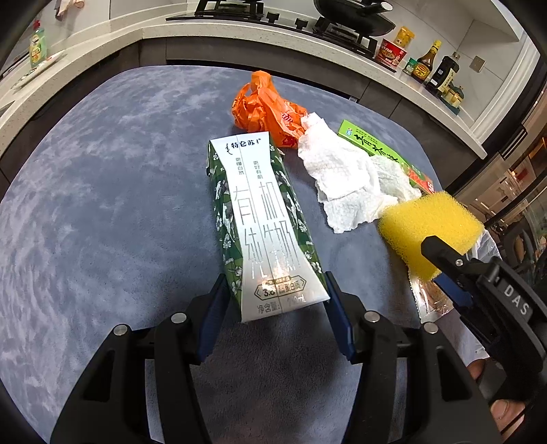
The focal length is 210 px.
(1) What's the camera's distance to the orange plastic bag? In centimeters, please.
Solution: 15.8 centimeters
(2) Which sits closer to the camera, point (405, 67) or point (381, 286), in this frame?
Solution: point (381, 286)
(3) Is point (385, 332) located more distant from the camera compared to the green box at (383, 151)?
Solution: no
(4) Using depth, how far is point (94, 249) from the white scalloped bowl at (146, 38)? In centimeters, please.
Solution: white scalloped bowl not found
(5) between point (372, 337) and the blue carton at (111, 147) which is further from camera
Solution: blue carton not visible
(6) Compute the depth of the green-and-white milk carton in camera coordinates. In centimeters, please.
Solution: 10.8 centimeters
